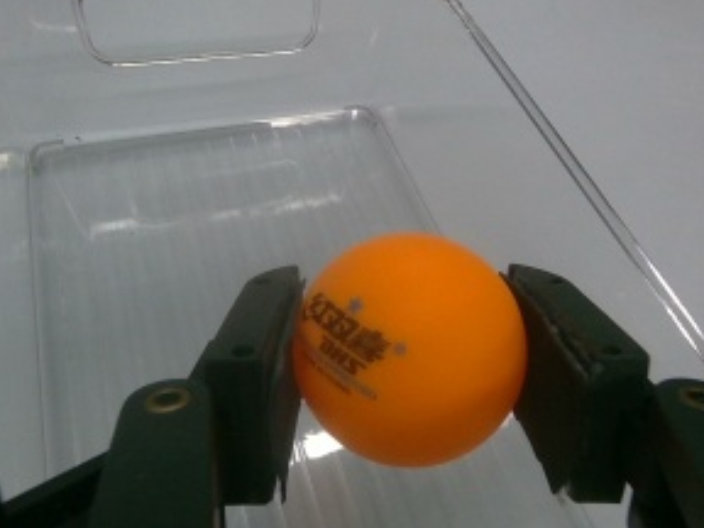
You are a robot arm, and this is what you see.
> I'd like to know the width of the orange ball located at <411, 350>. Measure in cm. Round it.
4
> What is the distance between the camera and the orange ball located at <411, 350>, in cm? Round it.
8
